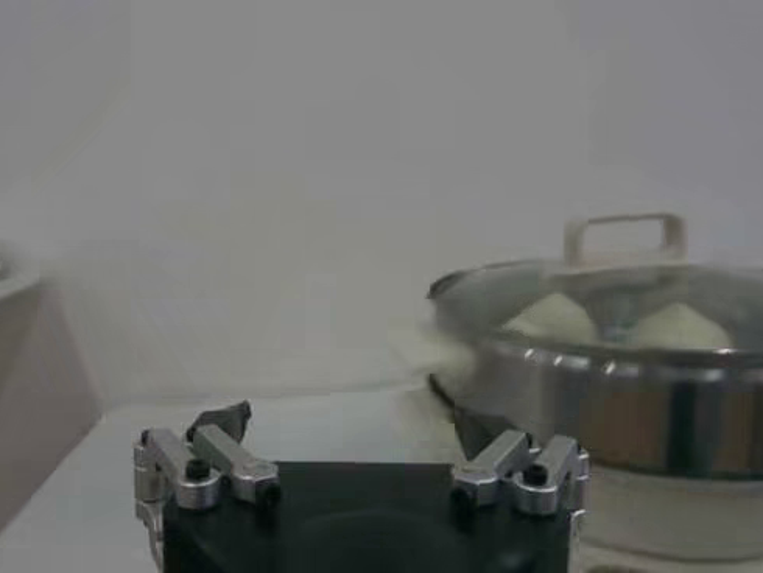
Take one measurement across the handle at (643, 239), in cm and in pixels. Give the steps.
Real size ~ 18.1 cm
Edges: (565, 247), (686, 236)
Size in pixels = sqrt((686 - 565)**2 + (247 - 236)**2) = 121 px
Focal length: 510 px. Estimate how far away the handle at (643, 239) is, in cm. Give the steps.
Distance = focal length * real size / size in pixels = 510 * 18.1 / 121 = 76.3 cm
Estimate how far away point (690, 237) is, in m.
0.746
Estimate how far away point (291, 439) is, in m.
0.641
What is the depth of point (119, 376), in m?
0.774
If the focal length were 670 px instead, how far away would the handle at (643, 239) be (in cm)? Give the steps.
Distance = focal length * real size / size in pixels = 670 * 18.1 / 121 = 100.2 cm
